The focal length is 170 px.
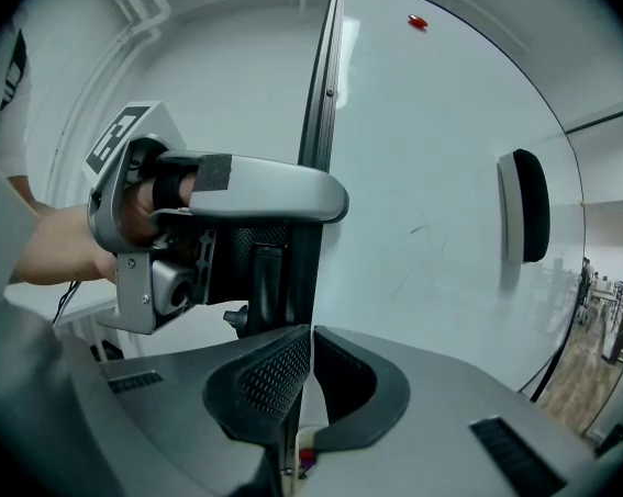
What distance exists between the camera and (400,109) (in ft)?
0.319

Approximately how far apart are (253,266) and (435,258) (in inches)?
4.86

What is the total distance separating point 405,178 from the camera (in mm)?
98

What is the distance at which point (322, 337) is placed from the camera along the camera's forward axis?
0.098 m

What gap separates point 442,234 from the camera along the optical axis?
90 mm

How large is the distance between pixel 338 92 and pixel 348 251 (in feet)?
0.460

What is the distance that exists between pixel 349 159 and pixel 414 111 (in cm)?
7.2

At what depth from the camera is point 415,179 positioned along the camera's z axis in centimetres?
9.5

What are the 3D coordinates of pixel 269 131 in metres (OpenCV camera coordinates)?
(-0.184, -0.502, 0.609)

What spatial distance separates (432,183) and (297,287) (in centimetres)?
11.8

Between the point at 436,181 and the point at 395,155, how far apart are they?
35 millimetres

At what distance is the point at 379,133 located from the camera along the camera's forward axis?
102 mm

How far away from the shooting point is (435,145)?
9.0 centimetres

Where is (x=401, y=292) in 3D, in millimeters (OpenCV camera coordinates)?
(57, 29, 97)

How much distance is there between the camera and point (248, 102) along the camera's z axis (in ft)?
2.068

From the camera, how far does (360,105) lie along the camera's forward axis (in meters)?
0.107

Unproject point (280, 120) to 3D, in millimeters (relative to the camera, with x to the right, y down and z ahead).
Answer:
(-142, -572, 619)

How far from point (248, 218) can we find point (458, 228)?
135 mm
